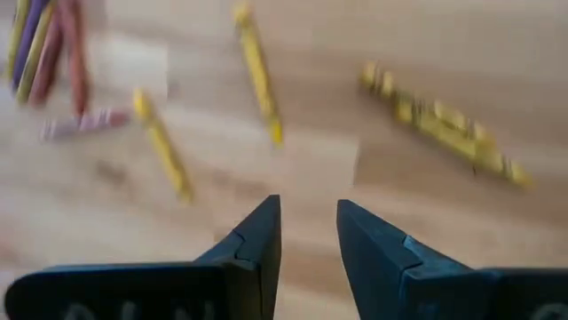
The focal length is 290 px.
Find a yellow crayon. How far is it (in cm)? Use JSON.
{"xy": [148, 116], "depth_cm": 22.4}
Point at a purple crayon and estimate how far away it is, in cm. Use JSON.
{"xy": [34, 16], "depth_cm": 21.7}
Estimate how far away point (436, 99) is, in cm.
17.4
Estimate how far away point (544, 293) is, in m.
0.037
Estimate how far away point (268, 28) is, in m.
0.185
